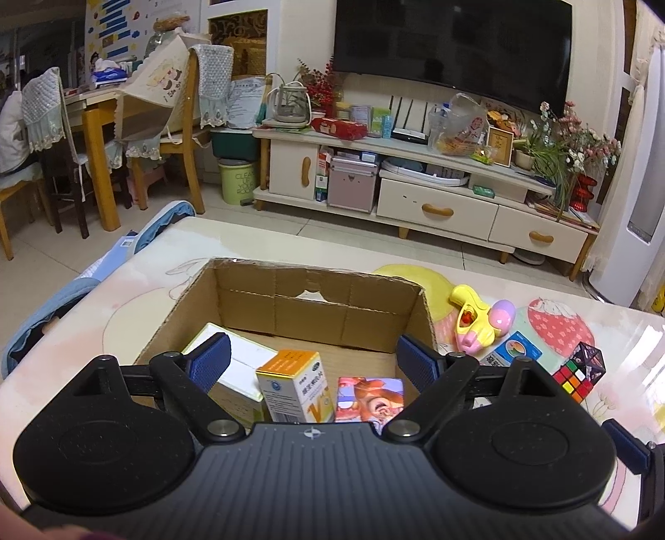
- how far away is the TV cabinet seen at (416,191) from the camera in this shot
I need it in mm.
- 1228 mm
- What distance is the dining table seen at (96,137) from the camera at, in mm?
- 1005 mm
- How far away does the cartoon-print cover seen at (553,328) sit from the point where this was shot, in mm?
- 351 mm
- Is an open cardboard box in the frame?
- yes
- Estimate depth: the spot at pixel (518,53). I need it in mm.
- 971 mm
